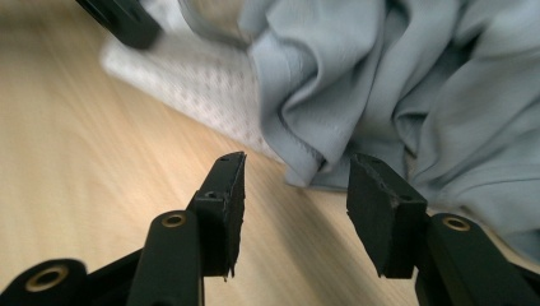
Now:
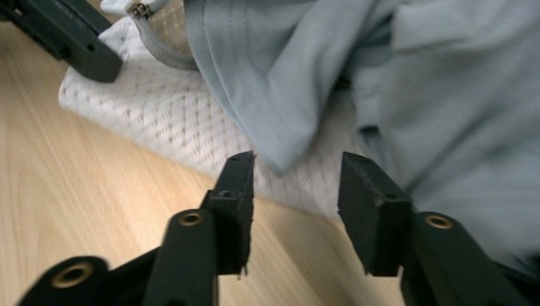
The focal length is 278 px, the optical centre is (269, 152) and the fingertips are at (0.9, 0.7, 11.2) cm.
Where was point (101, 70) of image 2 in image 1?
[141, 38]
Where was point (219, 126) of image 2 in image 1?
[251, 99]
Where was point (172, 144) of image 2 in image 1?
[207, 113]
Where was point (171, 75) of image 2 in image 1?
[203, 46]
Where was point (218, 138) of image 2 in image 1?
[251, 110]
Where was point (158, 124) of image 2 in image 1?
[193, 93]
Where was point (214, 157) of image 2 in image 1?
[247, 128]
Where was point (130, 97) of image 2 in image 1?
[168, 67]
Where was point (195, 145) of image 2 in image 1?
[228, 116]
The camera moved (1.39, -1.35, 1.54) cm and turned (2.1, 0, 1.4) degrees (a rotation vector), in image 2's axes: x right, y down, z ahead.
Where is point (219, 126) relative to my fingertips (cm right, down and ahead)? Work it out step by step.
In image 1: (251, 99)
Lens distortion: small
With the camera's turn undone = (251, 99) rotated by (-2.1, 0, -1.4) degrees = (250, 110)
Parallax in x = 250 − 219 = 31 px
Pixels from centre = 250 − 269 = -19 px
Depth = (focal length × move right − pixels from centre × move ahead) ÷ parallax = (278 × 1.39 − (-19) × 1.54) ÷ 31 = (386.42 − (-29.26)) ÷ 31 = 415.68 ÷ 31 = 13.4 cm
Right of the camera = (x − centre x) × depth ÷ focal length = (219 − 269) × 13.4 ÷ 278 = -2.4 cm
Down from the camera = (y − centre y) × depth ÷ focal length = (126 − 152) × 13.4 ÷ 278 = -1.3 cm
Offset = (right, down, depth) − fingertips = (-2.4, -1.3, 13.4) − (0.9, 0.7, 11.2) = (-3.3, -2.0, 2.2) cm
If I closed now, would that point be between the fingertips? no
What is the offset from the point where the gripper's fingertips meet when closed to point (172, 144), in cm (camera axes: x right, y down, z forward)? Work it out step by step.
In image 1: (207, 113)
Lens distortion: small
With the camera's turn undone = (207, 113) rotated by (-2.1, 0, -1.4) degrees = (206, 125)
Parallax in x = 206 − 172 = 34 px
Pixels from centre = 206 − 269 = -63 px
Depth = (focal length × move right − pixels from centre × move ahead) ÷ parallax = (278 × 1.39 − (-63) × 1.54) ÷ 34 = (386.42 − (-97.02)) ÷ 34 = 483.44 ÷ 34 = 14.2 cm
Right of the camera = (x − centre x) × depth ÷ focal length = (172 − 269) × 14.2 ÷ 278 = -5.0 cm
Down from the camera = (y − centre y) × depth ÷ focal length = (144 − 152) × 14.2 ÷ 278 = -0.4 cm
Offset = (right, down, depth) − fingertips = (-5.0, -0.4, 14.2) − (0.9, 0.7, 11.2) = (-5.9, -1.1, 3.0) cm
If I closed now, would that point be between the fingertips? no
